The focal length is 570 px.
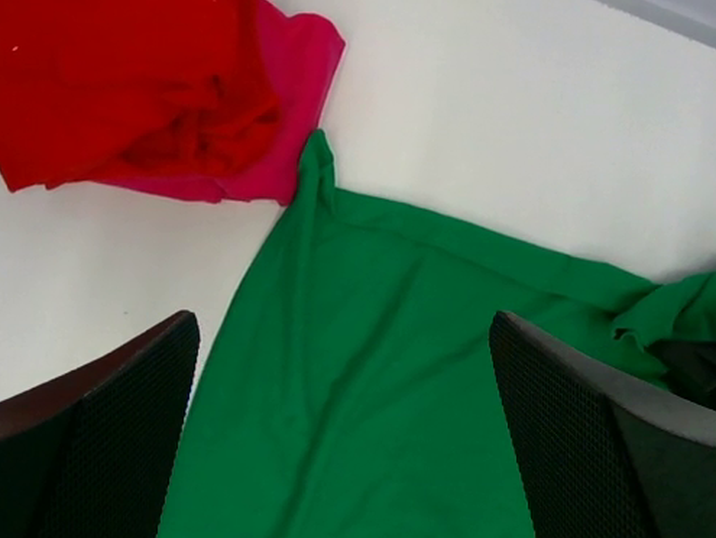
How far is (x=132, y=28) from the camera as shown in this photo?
1.168 feet

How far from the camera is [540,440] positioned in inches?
4.68

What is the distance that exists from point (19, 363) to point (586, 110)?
531 millimetres

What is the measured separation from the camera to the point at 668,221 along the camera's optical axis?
53.5cm

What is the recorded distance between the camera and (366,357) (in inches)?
18.48

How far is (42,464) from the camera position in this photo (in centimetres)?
7.6

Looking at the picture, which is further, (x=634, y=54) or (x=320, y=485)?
(x=634, y=54)

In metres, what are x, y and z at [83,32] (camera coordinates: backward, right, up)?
(-0.357, -0.176, 0.152)

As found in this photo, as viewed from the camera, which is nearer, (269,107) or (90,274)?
(269,107)

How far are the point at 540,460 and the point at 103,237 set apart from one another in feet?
1.34

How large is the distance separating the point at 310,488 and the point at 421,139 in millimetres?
306

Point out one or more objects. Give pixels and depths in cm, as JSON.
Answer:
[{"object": "red t-shirt", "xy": [93, 38], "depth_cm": 35.7}]

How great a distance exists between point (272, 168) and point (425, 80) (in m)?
0.17

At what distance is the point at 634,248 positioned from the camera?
0.53 m

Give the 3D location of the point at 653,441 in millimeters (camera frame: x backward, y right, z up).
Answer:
(-75, 39, -23)

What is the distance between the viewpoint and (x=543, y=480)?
0.12 metres

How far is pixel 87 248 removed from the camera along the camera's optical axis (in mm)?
442

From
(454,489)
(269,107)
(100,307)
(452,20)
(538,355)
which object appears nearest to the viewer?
(538,355)
